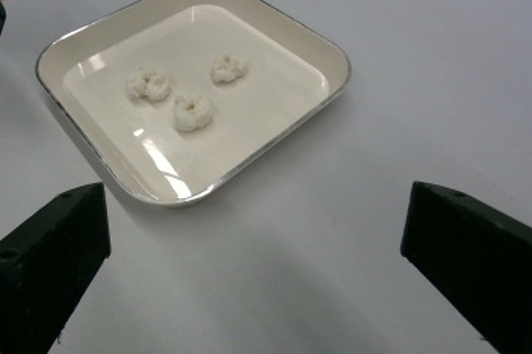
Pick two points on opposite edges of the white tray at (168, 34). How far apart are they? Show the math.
Actual size ~ 15.6 cm
Opposite edges: (84, 153), (276, 9)
Size in pixels = sqrt((276 - 84)**2 + (153 - 9)**2) = 240 px
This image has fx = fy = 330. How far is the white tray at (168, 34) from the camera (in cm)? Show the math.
Distance from the camera = focal length * actual size / size in pixels = 330 * 15.6 / 240 = 21.4 cm
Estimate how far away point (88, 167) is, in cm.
17.8
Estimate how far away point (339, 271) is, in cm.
14.5
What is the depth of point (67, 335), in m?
0.13
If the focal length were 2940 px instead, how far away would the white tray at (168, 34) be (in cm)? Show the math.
Distance from the camera = focal length * actual size / size in pixels = 2940 * 15.6 / 240 = 191.1 cm
